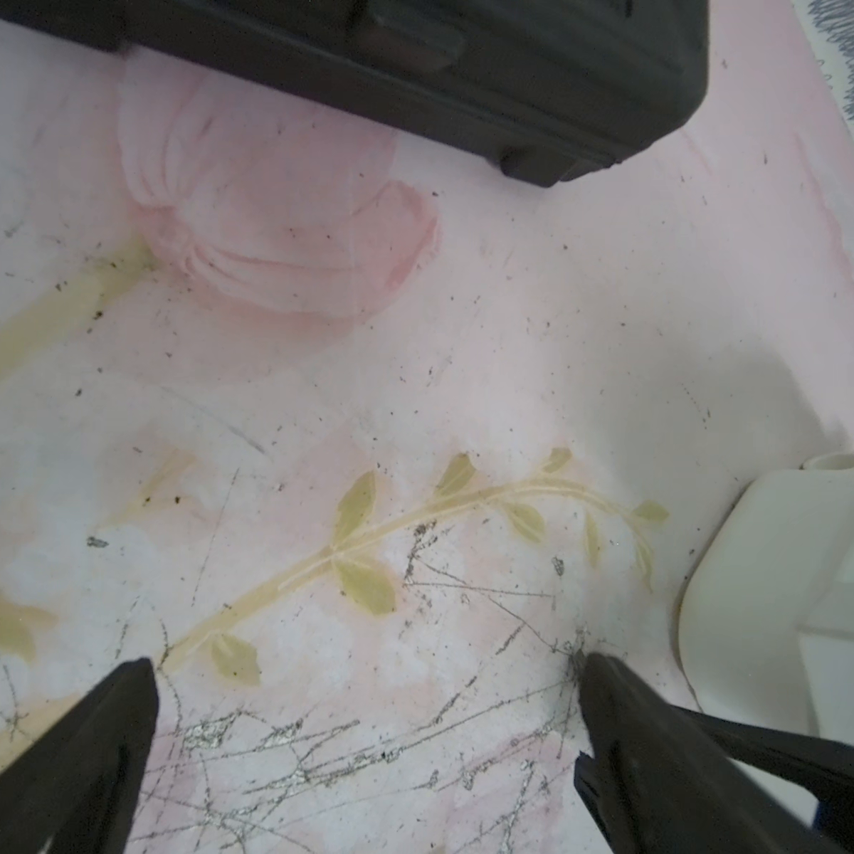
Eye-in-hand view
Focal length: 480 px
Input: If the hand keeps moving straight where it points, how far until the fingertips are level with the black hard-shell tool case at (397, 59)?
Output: It's 3.6 inches.
